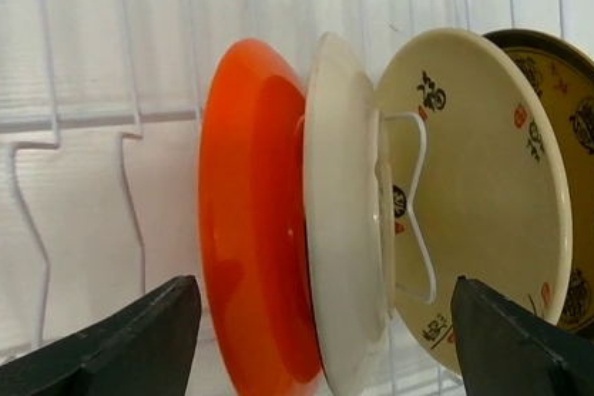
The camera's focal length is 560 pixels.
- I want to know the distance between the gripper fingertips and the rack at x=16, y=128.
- 0.175m
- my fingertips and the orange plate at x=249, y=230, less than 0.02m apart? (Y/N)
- N
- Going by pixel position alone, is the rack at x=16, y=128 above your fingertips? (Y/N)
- Y
